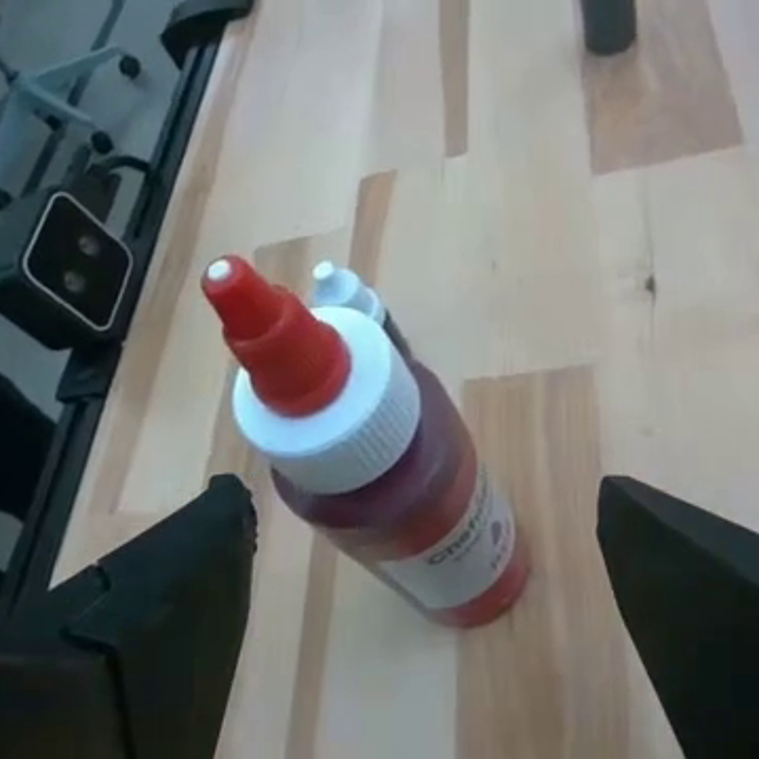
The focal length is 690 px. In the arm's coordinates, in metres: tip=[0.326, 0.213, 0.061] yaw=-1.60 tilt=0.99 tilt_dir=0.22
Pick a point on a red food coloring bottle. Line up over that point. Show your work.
Red food coloring bottle: pixel (382, 475)
Going straight down, the gripper lands at: (447, 527)
Error right in the image ≈ -0.006 m
Error up in the image ≈ 0.004 m
Image right, in the arm's axes = (cos(yaw), sin(yaw)) = (cos(-1.60), sin(-1.60)) = (-0.029, -1.000)
Image up, in the arm's axes = (-sin(yaw), cos(yaw)) = (1.000, -0.029)
Move = error right × image right + error up × image up = -0.006 × (-0.029, -1.000) + 0.004 × (1.000, -0.029) = (0.004, 0.006) m
Goal = tip + move = (0.326, 0.213) + (0.004, 0.006) = (0.330, 0.219) m
Length of the move = √(0.004² + 0.006²) = 0.007 m
Lined up to begin with (within 0.02 m)? 0.007 < 0.02, so yes
